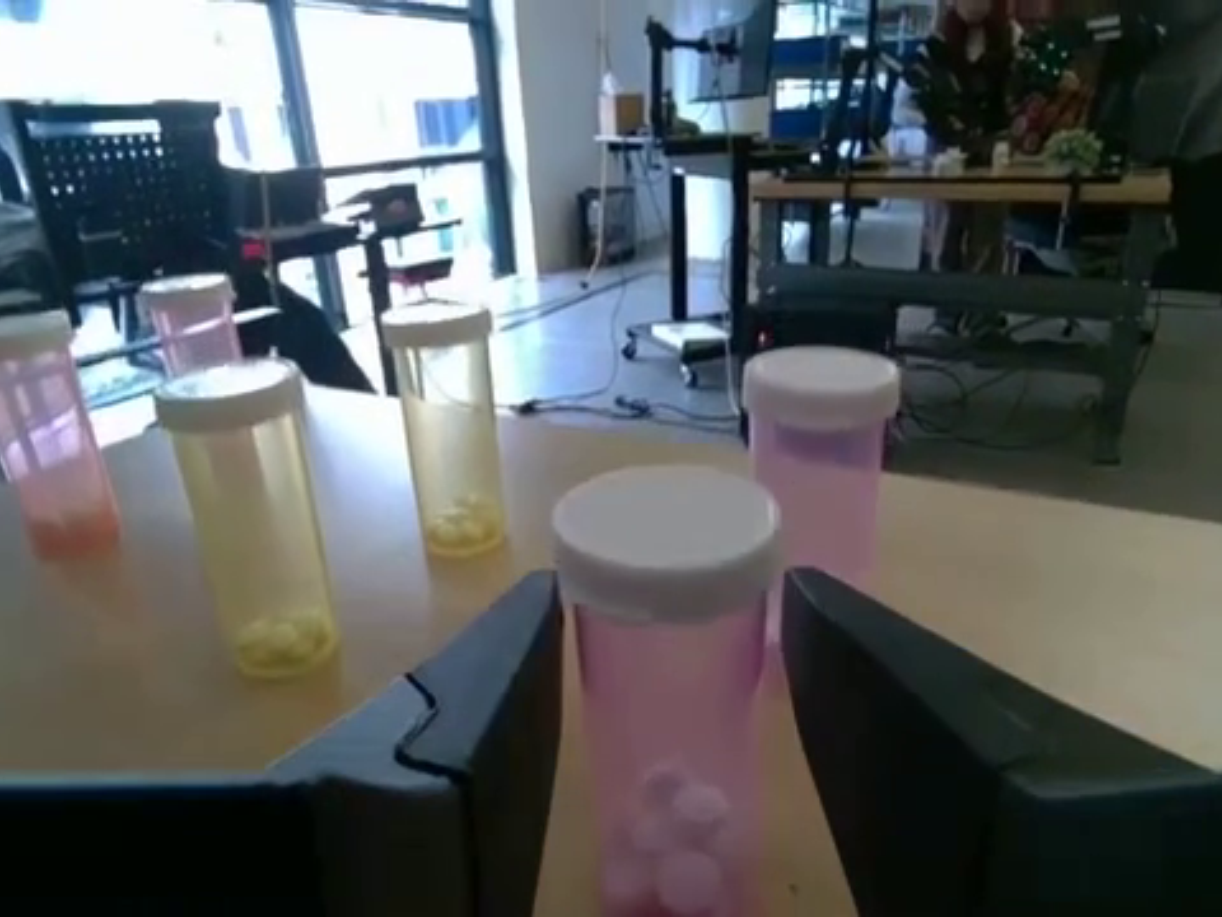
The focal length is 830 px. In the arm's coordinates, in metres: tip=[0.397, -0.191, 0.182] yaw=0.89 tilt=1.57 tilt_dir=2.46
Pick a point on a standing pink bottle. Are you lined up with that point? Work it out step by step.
Standing pink bottle: pixel (663, 701)
Spot straight below the gripper: (698, 865)
Gap right in the image ≈ -0.004 m
Gap up in the image ≈ -0.019 m (measured in the arm's xy plane; from this camera angle, the point appears above the landing spot)
Image right, in the arm's axes = (cos(yaw), sin(yaw)) = (cos(0.89), sin(0.89)) = (0.629, 0.777)
Image up, in the arm's axes = (-sin(yaw), cos(yaw)) = (-0.777, 0.629)
Move = gap right × image right + gap up × image up = -0.004 × (0.629, 0.777) + (-0.019) × (-0.777, 0.629) = (0.012, -0.015) m
New position = tip + move = (0.397, -0.191) + (0.012, -0.015) = (0.409, -0.206) m
Length of the move = √(0.012² + (-0.015)²) = 0.019 m
Lined up (within 0.02 m)? 0.019 < 0.02, so yes
